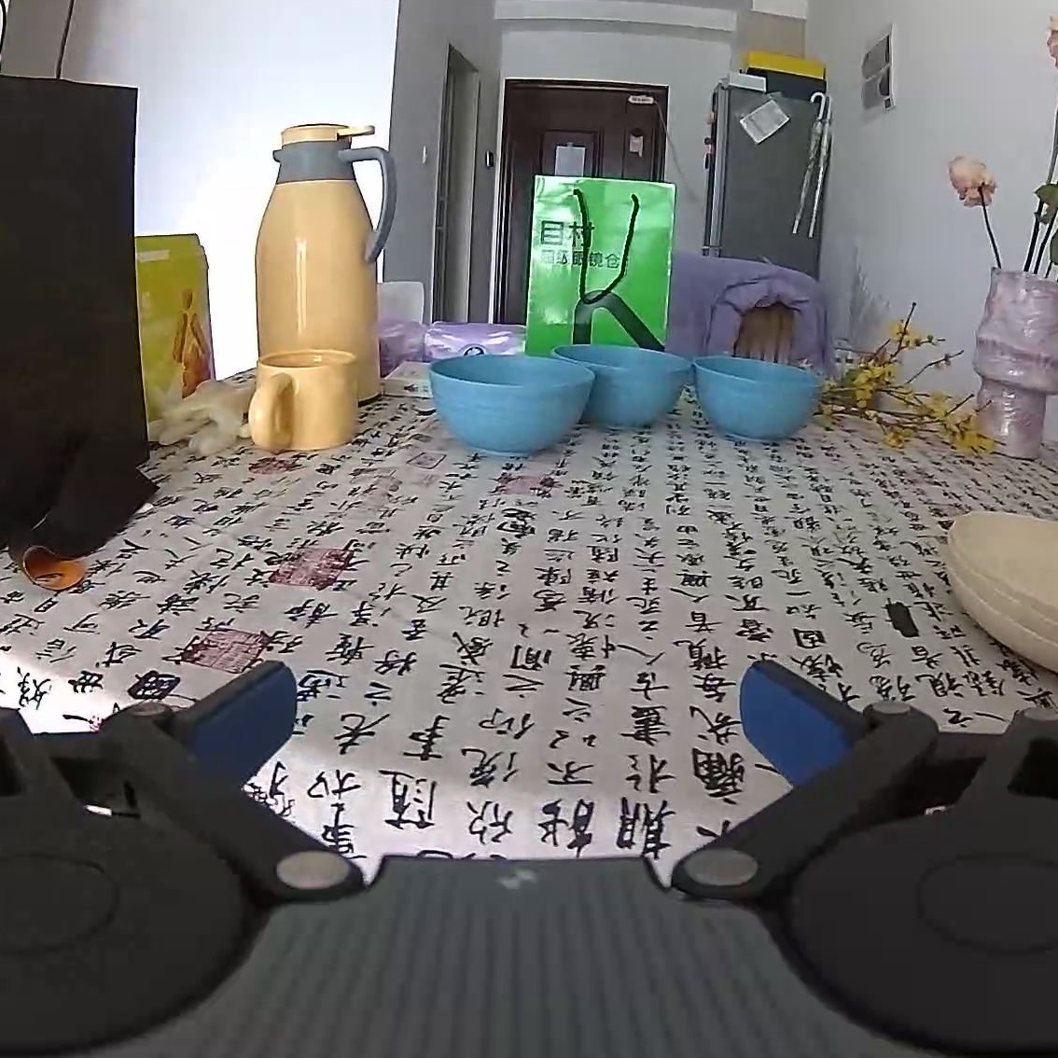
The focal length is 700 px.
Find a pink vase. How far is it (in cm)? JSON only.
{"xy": [1023, 335], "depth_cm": 69.3}
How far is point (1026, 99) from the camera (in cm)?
108.5
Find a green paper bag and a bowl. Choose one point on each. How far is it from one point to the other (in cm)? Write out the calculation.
Green paper bag: pixel (604, 233), depth ≈ 78.7 cm
Bowl: pixel (500, 402), depth ≈ 56.7 cm
Offset across the image ≈ 26.2 cm
Depth offset = 78.7 - 56.7 = 22.0 cm
Distance = sqrt(offset across the image^2 + depth offset^2) = sqrt(26.2^2 + 22.0^2) = 34.2 cm
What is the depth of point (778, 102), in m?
2.79
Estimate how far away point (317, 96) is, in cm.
268.5
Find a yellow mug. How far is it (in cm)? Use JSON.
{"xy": [302, 407], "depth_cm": 58.7}
